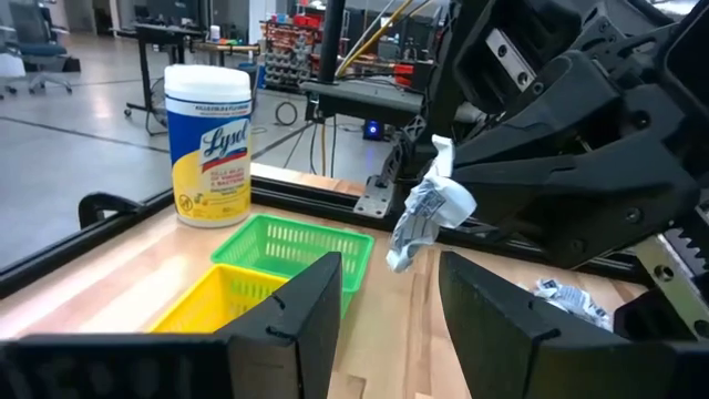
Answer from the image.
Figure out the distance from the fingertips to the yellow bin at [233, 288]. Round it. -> 28 centimeters
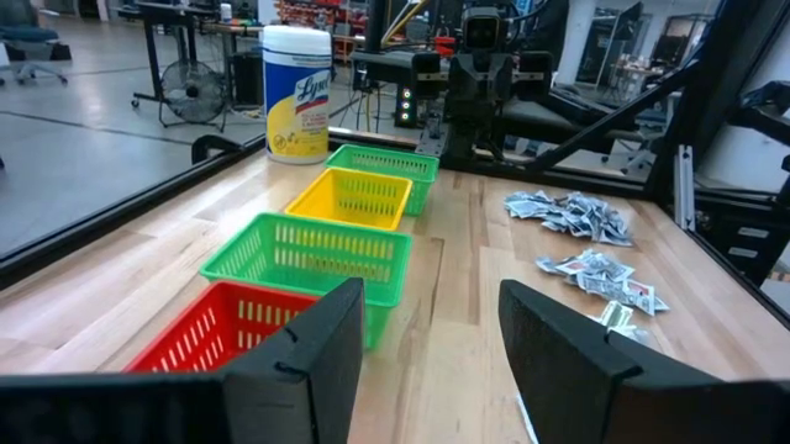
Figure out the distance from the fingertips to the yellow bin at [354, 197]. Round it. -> 38 centimeters
